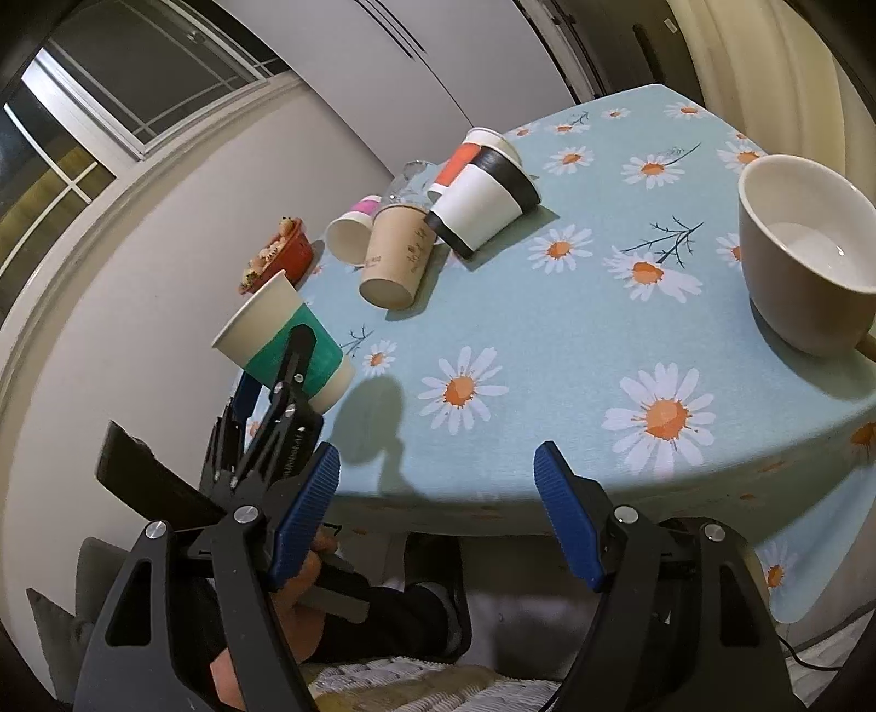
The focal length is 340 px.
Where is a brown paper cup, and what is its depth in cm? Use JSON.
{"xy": [399, 246], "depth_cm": 28.9}
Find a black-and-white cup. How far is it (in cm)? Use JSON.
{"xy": [494, 191], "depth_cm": 24.5}
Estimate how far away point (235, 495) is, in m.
0.144
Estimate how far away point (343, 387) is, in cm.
23.2
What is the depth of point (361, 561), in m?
0.692
